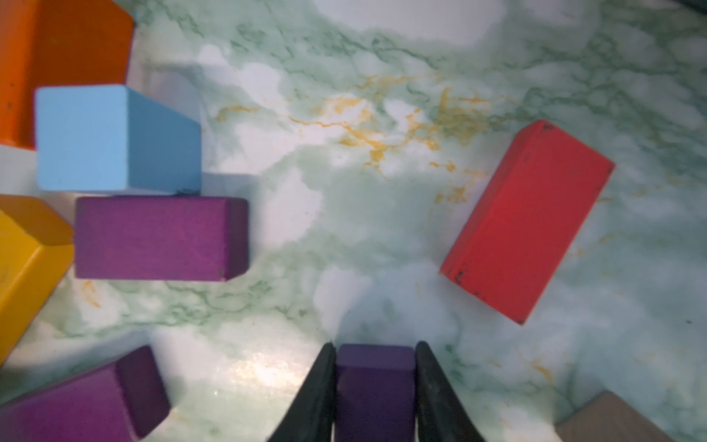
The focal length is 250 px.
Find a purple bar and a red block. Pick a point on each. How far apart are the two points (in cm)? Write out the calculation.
Purple bar: pixel (158, 238), depth ≈ 9.1 cm
Red block: pixel (551, 177), depth ≈ 8.5 cm
Difference across the image ≈ 14.2 cm
Depth difference = 9.1 - 8.5 = 0.6 cm
Total distance = √(difference across the image² + depth difference²) = √(14.2² + 0.6²) = 14.2 cm
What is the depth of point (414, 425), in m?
0.060
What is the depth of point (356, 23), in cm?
10.4
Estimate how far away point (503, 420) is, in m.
0.100
